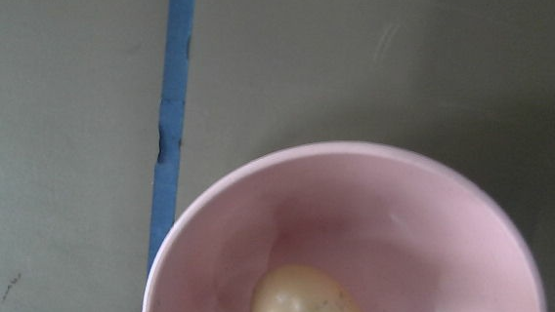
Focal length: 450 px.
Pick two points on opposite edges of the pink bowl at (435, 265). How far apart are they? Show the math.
Physical size ≈ 13.0 cm
Edge pixels: (145, 299), (542, 299)
Size in the image = 542 - 145 = 397 px
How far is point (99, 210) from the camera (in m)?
0.200
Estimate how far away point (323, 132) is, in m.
0.187
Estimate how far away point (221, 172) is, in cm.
19.3
